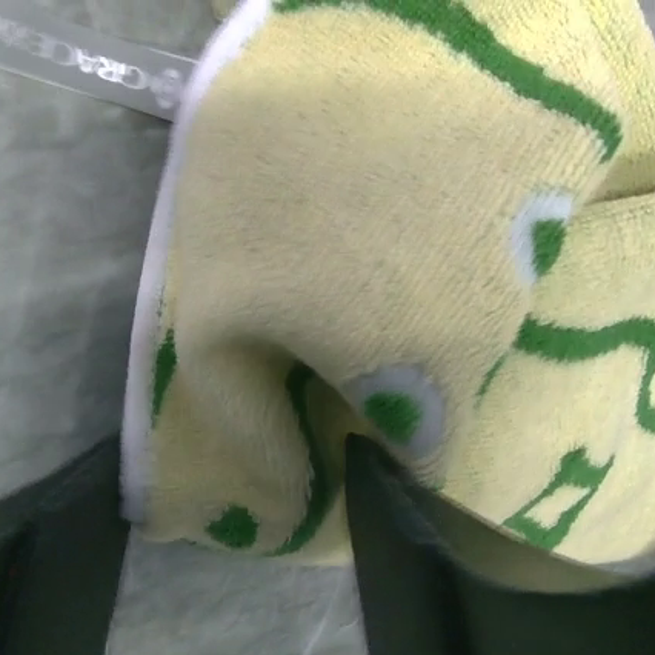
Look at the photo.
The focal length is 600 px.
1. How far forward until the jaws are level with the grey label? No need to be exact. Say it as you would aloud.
forty-three millimetres
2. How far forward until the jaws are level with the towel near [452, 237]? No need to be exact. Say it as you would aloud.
eleven millimetres
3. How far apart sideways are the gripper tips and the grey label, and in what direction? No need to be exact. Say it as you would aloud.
forty-five millimetres to the left
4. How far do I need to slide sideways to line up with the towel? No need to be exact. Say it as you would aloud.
forty-two millimetres to the right
